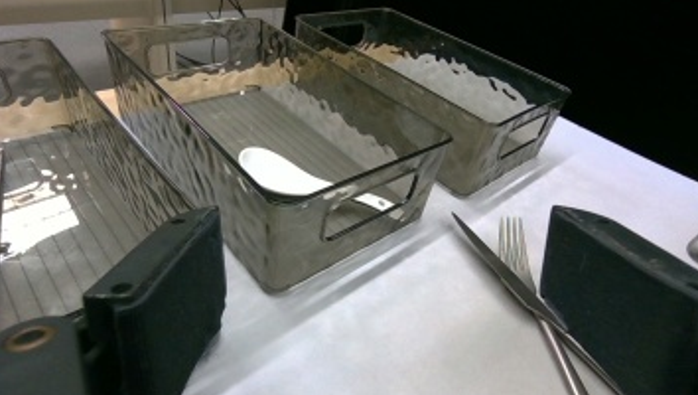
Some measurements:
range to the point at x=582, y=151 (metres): 0.494
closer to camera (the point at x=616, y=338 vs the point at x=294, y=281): point at x=616, y=338
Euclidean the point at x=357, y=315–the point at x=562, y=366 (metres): 0.129
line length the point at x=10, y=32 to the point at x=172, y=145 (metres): 1.209
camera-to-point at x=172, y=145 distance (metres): 0.308
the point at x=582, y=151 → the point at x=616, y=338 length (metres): 0.481
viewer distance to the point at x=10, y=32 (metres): 1.141
